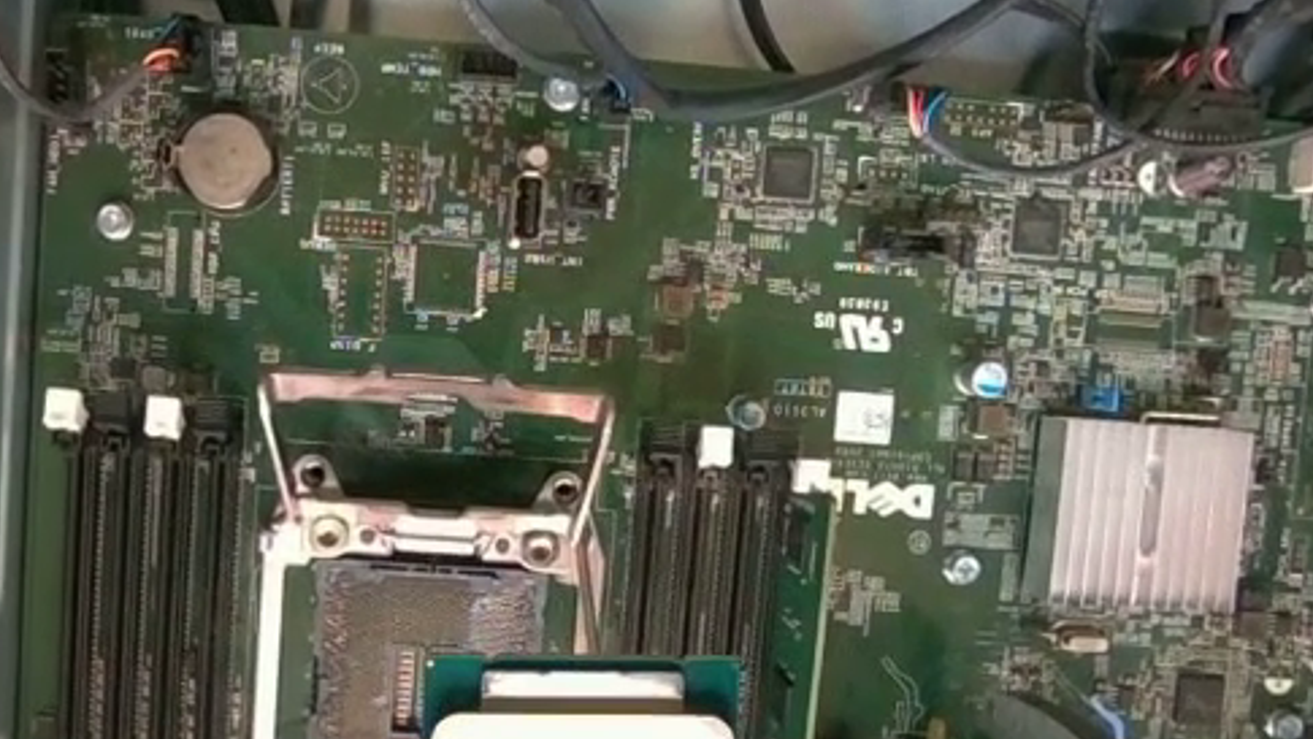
If I stand where the camera is, which way do I move my hand to go from the open socket to the silver heatsink, left or right?
A. left B. right
-> B
Scanning the photo from top to bottom, which of the open socket or the silver heatsink would you reach first?
A. the open socket B. the silver heatsink
-> B
Which edge of the photo, left or right, is the silver heatsink nearer to?
A. right B. left
-> A
